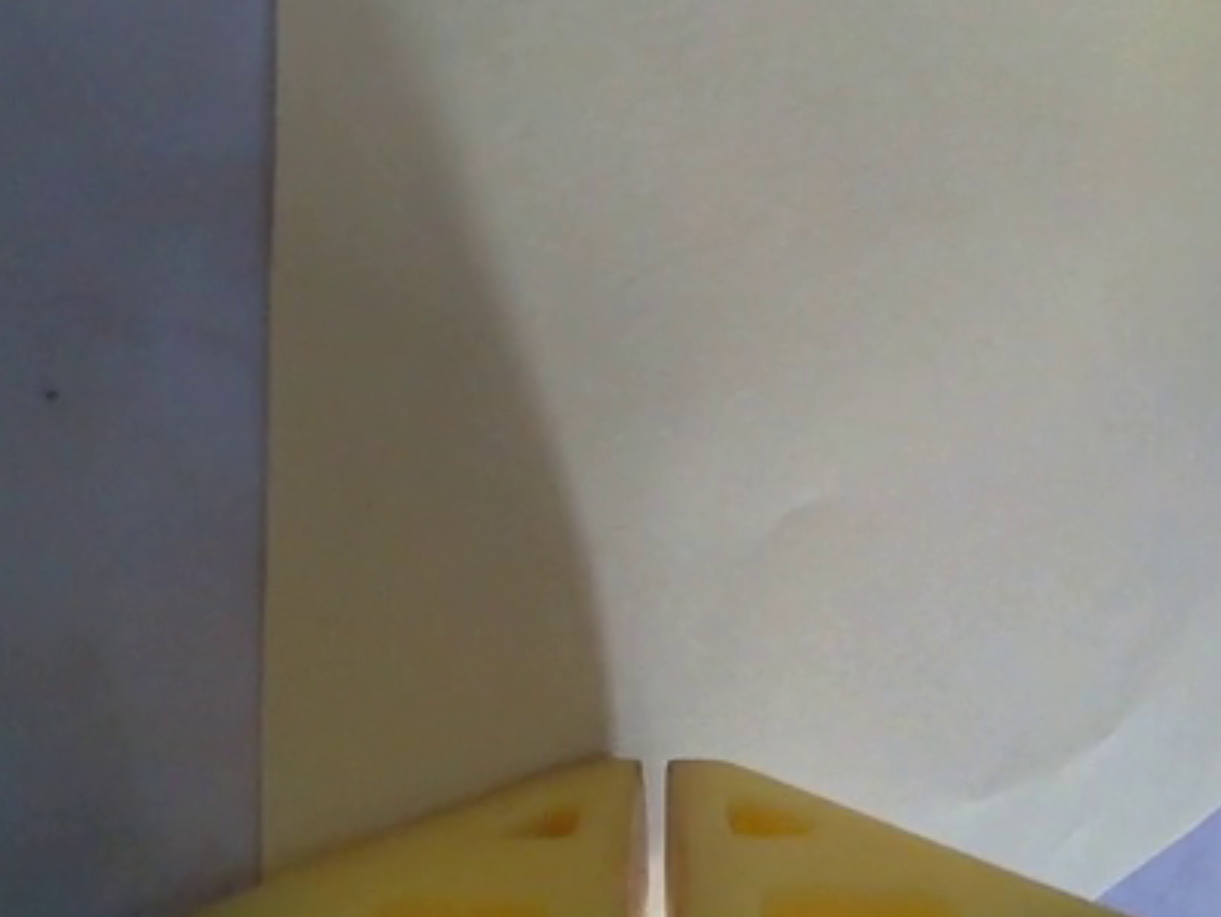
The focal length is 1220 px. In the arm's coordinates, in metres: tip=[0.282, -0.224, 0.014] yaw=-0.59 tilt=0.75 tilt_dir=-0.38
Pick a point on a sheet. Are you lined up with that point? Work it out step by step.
Sheet: pixel (908, 244)
Spot straight below the gripper: (639, 809)
Error right in the image ~ 0.028 m
Error up in the image ~ 0.041 m
Image right, in the arm's axes = (cos(yaw), sin(yaw)) = (cos(-0.59), sin(-0.59)) = (0.831, -0.556)
Image up, in the arm's axes = (-sin(yaw), cos(yaw)) = (0.556, 0.831)
Move = error right * image right + error up * image up = 0.028 * (0.831, -0.556) + 0.041 * (0.556, 0.831) = (0.046, 0.019) m
Target = tip + move = (0.282, -0.224) + (0.046, 0.019) = (0.328, -0.205) m
Distance to move = sqrt(0.046**2 + 0.019**2) = 0.050 m
Lined up (within 0.02 m)? 0.050 >= 0.02, so no
